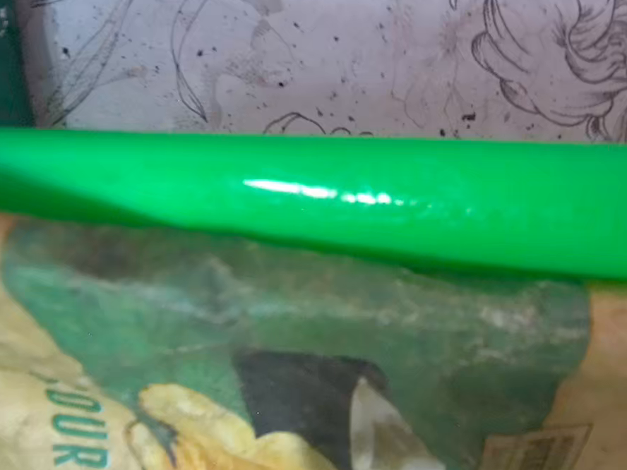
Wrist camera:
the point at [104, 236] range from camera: 83 millimetres
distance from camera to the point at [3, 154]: 93 millimetres
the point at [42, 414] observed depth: 120 millimetres
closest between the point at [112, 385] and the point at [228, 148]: the point at [228, 148]
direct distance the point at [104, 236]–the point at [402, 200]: 46 millimetres
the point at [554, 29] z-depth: 145 millimetres
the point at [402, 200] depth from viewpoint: 70 millimetres
